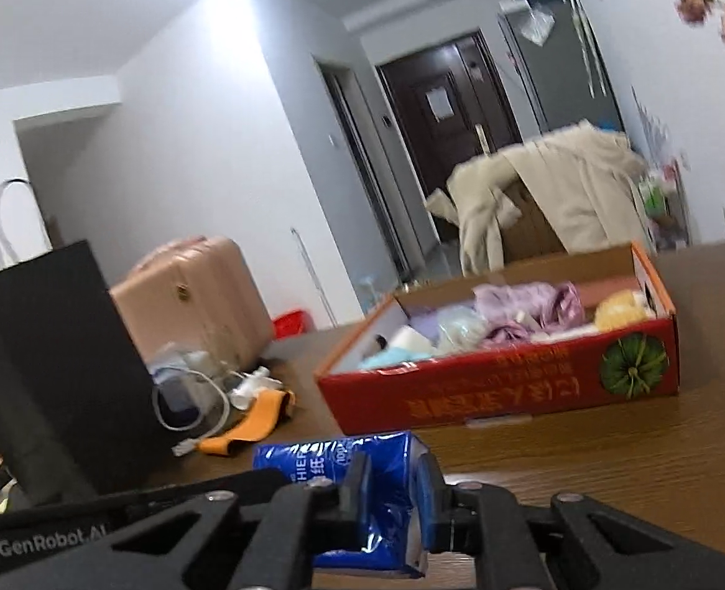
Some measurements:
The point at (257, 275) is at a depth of 326.1 cm.
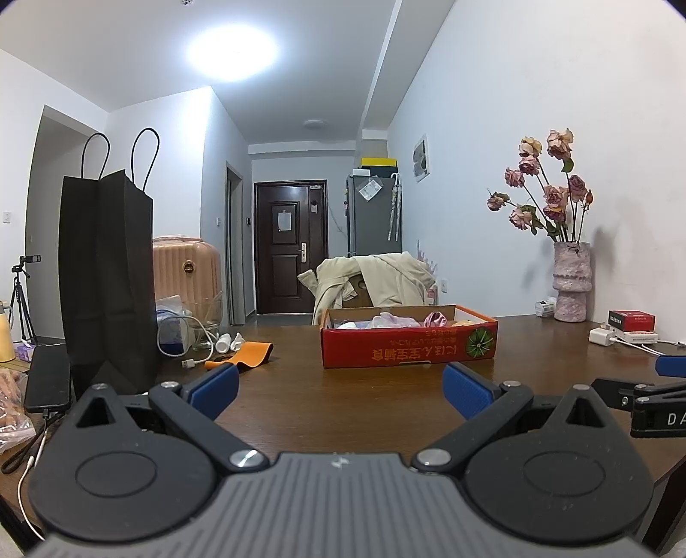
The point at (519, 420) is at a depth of 7.9 cm.
